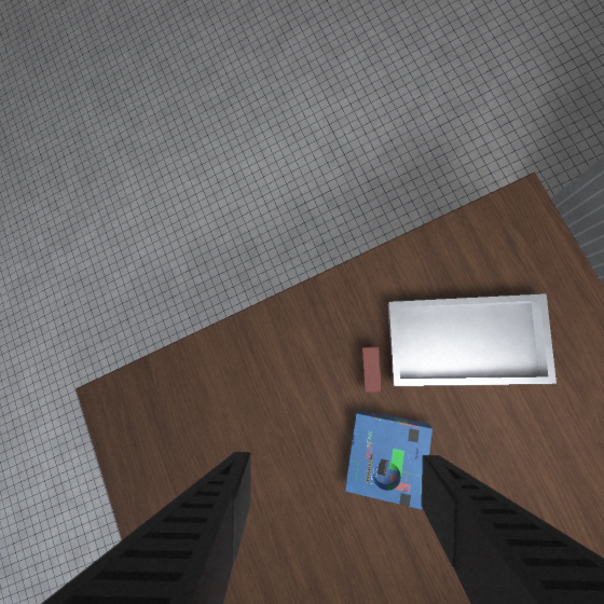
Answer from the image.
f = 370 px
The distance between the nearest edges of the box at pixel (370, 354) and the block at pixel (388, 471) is 2.7cm.
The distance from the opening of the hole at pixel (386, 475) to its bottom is 2.0cm.
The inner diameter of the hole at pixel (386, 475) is 3.3cm.
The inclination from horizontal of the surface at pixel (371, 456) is 0 deg.
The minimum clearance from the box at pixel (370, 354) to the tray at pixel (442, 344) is 1.5cm.
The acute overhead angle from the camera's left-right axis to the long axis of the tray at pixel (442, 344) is 2 deg.
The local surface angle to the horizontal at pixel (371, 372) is 0 deg.
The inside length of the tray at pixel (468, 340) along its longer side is 16.1cm.
